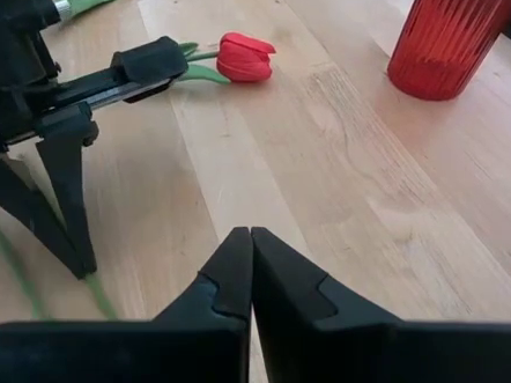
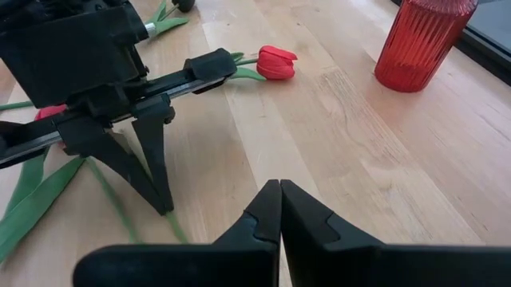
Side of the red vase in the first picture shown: right.
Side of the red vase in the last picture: right.
